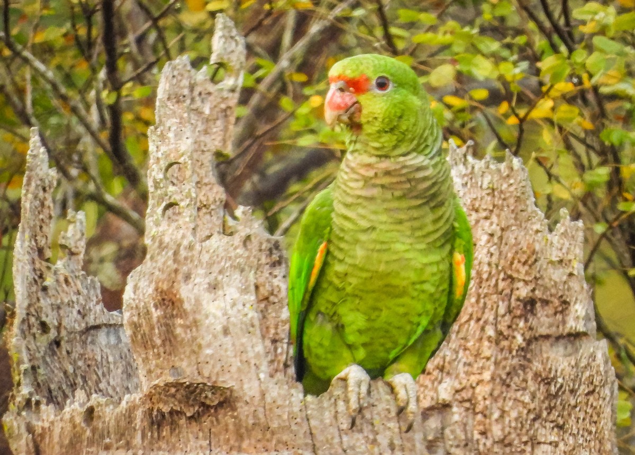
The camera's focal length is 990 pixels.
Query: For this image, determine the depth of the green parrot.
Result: 695 mm.
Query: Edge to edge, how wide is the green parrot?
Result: 123 mm.
